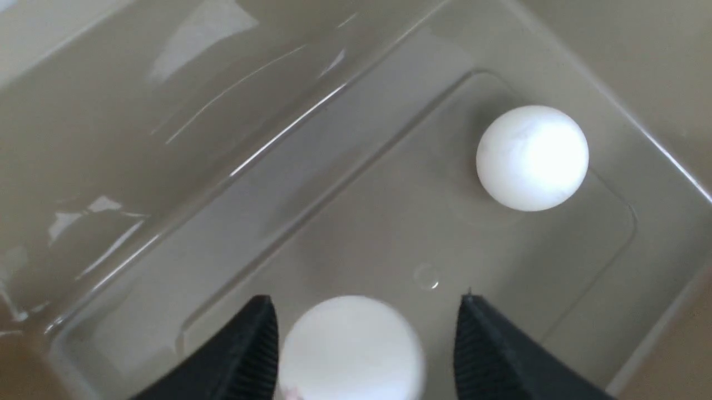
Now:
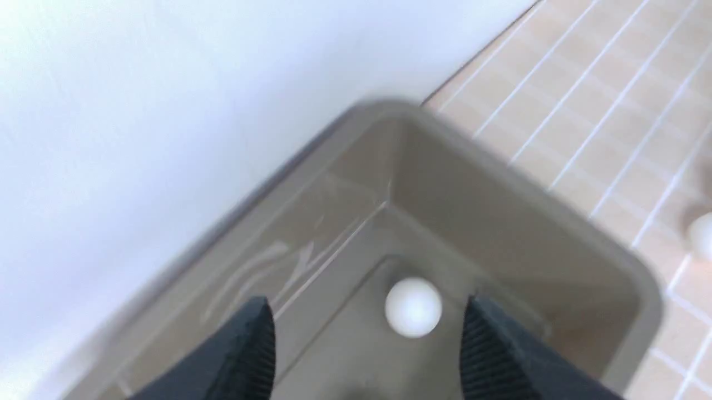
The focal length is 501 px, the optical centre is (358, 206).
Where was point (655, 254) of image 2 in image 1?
out of view
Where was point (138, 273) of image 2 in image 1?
out of view
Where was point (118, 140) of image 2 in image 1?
out of view
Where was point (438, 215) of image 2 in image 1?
[586, 3]
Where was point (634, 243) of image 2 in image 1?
out of view
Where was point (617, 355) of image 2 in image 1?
out of view
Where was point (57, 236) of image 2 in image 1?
out of view
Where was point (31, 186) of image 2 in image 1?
out of view
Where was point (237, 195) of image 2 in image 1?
out of view
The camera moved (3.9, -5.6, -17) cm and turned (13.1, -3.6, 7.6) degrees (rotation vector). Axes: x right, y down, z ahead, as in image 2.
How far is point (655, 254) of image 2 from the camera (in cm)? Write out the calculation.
In image 1: out of view, so can't triangulate
Depth ≈ 41.3 cm
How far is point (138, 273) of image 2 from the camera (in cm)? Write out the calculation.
In image 1: out of view, so can't triangulate
Depth ≈ 30.1 cm
